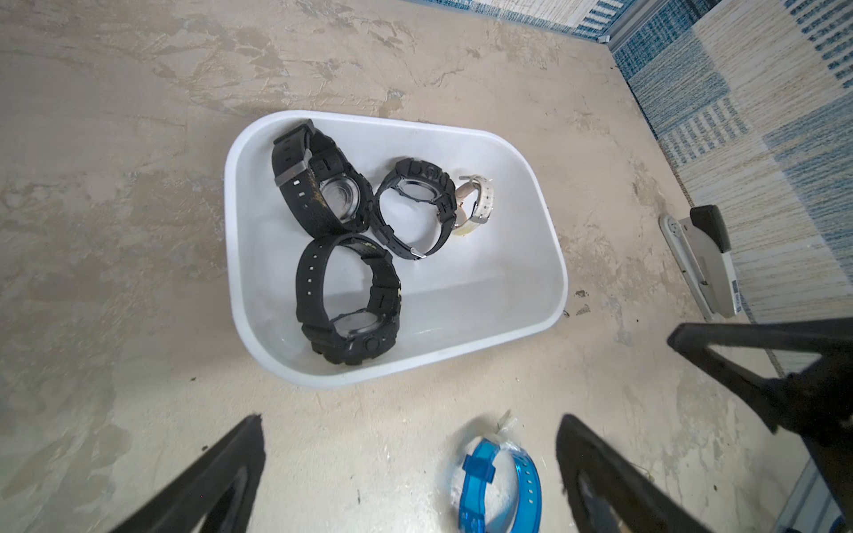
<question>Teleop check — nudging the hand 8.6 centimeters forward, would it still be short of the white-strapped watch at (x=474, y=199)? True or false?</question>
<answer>true</answer>
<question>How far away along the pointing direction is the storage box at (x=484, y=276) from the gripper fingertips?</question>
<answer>18.8 centimeters</answer>
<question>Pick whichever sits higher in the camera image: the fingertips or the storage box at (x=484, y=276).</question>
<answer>the storage box at (x=484, y=276)</answer>
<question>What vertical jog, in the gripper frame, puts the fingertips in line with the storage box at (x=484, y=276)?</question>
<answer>5.8 centimeters down</answer>
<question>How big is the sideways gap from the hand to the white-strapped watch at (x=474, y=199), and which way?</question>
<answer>5.5 centimeters to the right</answer>
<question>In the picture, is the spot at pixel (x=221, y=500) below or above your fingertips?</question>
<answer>below</answer>
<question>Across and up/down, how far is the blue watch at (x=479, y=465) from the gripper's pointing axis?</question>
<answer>4.8 centimeters to the right / 13.2 centimeters down</answer>
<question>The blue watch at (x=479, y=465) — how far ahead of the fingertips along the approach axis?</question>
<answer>6.5 centimeters</answer>
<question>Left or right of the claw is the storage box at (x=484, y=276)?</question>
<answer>right</answer>
